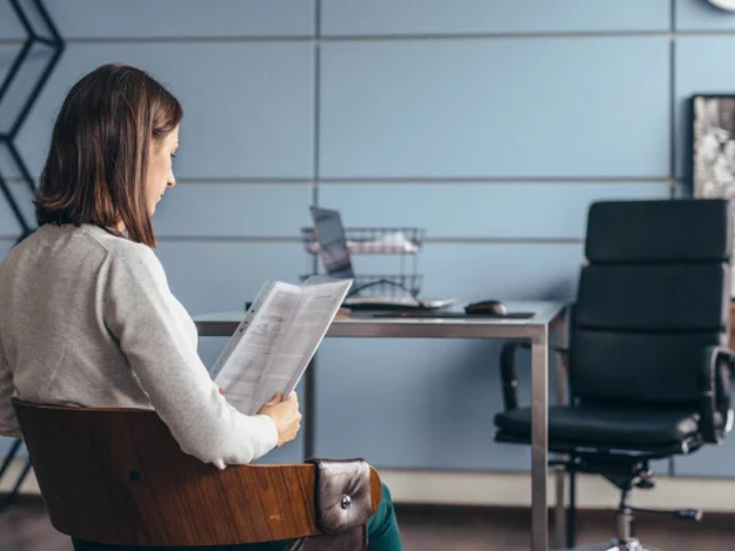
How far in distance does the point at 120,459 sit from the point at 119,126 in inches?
18.3

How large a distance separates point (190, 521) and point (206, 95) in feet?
9.22

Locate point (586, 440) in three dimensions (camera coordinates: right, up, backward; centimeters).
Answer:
(60, -45, -271)

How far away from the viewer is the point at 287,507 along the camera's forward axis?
1.38 metres

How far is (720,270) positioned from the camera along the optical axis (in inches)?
121

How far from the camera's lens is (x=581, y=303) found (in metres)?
3.27

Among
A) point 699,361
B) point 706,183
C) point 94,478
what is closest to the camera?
point 94,478

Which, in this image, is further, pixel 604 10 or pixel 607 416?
pixel 604 10

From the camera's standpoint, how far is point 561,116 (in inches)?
148

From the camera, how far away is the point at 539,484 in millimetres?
2285

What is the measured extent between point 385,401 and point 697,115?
1.58m

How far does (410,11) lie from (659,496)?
206 centimetres

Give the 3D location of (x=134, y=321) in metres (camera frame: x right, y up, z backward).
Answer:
(-0.30, -0.06, -1.29)

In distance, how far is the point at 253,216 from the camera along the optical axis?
12.8 feet

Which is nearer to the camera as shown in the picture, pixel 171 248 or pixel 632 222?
pixel 632 222

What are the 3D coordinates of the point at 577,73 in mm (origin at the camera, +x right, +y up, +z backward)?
(792, 764, -3757)

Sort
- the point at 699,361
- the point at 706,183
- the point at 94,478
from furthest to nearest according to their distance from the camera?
1. the point at 706,183
2. the point at 699,361
3. the point at 94,478

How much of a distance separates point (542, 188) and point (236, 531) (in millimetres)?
2635

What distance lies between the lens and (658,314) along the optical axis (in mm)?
3149

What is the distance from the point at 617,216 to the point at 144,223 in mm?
2138

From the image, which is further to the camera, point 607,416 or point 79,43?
point 79,43

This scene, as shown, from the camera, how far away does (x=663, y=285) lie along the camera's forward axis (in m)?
3.15

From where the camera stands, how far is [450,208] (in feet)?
12.5
